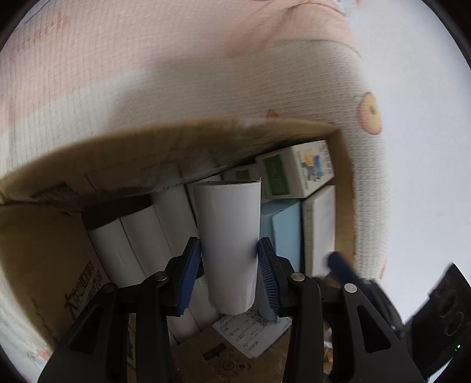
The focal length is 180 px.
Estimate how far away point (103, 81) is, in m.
0.17
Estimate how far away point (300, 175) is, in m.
0.16
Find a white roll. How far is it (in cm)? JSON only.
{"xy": [228, 208], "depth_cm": 10.3}
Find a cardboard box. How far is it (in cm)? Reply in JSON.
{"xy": [296, 171], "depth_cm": 15.8}
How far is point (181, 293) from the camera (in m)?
0.07
